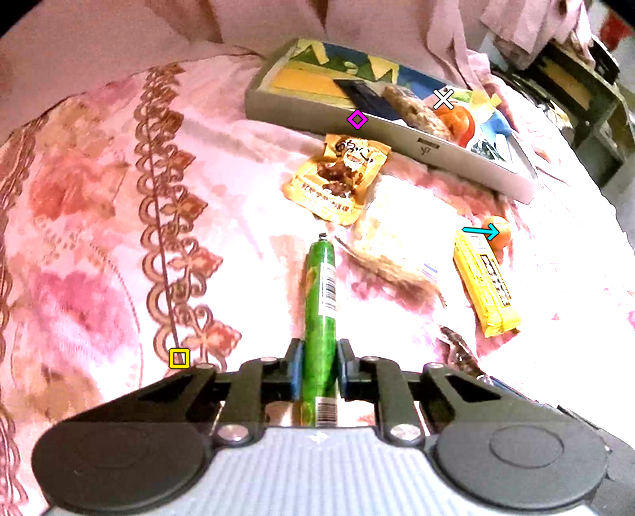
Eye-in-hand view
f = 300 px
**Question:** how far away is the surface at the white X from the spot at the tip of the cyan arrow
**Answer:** 19.8 centimeters

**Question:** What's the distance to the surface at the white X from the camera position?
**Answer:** 30.9 centimeters

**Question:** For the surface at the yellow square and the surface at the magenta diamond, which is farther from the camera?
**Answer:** The surface at the magenta diamond

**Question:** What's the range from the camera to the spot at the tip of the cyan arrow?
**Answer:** 24.6 centimeters

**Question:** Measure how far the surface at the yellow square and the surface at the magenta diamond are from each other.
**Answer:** 24.2 centimeters

